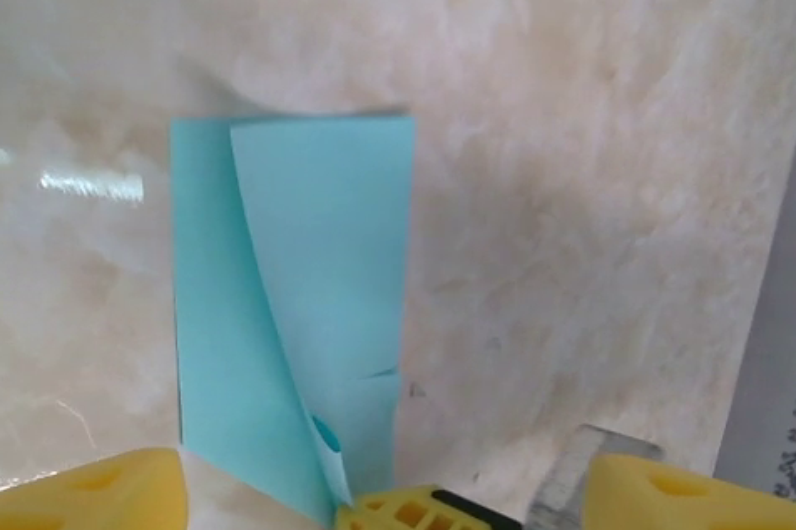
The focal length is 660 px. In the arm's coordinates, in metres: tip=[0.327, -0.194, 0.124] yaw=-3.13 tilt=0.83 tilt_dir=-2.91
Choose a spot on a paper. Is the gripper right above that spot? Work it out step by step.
Paper: pixel (288, 204)
Going straight down, the gripper lands at: (66, 290)
Gap right in the image ≈ 0.070 m
Gap up in the image ≈ 0.011 m
Image right, in the arm's axes = (cos(yaw), sin(yaw)) = (cos(-3.13), sin(-3.13)) = (-1.000, -0.012)
Image up, in the arm's axes = (-sin(yaw), cos(yaw)) = (0.012, -1.000)
Move = gap right × image right + gap up × image up = 0.070 × (-1.000, -0.012) + 0.011 × (0.012, -1.000) = (-0.070, -0.012) m
Goal = tip + move = (0.327, -0.194) + (-0.070, -0.012) = (0.257, -0.206) m
Length of the move = √((-0.070)² + (-0.012)²) = 0.071 m
Lined up (within 0.02 m)? 0.071 ≥ 0.02, so no
